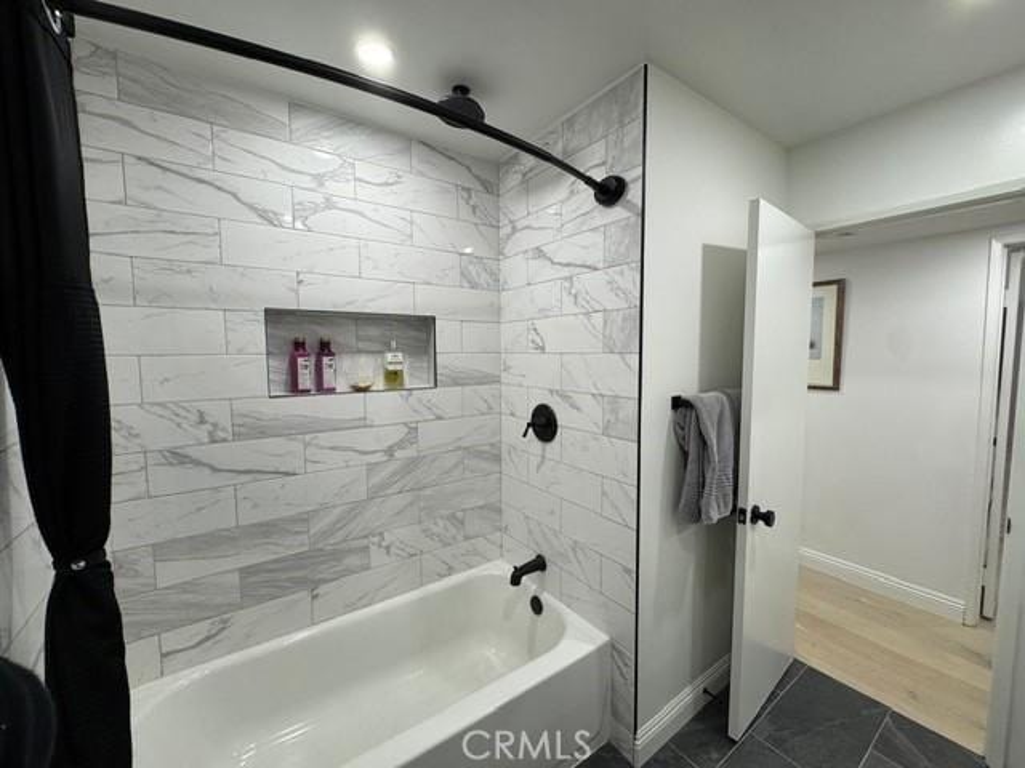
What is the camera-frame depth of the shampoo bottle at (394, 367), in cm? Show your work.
Opposite edges: (393, 339), (394, 390)
True size parallel to the image plane ≈ 22.1 cm
Size in the image = √((394 - 393)² + (390 - 339)²) = 51 px
Focal length ≈ 420 px
Distance from the camera = focal length · true size / size in the image = 420 · 22.1 / 51 = 182.0 cm
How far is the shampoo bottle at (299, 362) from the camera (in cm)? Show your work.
Opposite edges: (299, 337), (302, 393)
True size parallel to the image plane ≈ 21.7 cm
Size in the image = √((302 - 299)² + (393 - 337)²) = 56 px
Distance from the camera = focal length · true size / size in the image = 420 · 21.7 / 56 = 162.8 cm
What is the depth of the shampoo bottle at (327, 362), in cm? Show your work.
Opposite edges: (326, 338), (326, 393)
True size parallel to the image plane ≈ 21.9 cm
Size in the image = 393 - 338 = 55 px
Distance from the camera = focal length · true size / size in the image = 420 · 21.9 / 55 = 167.2 cm
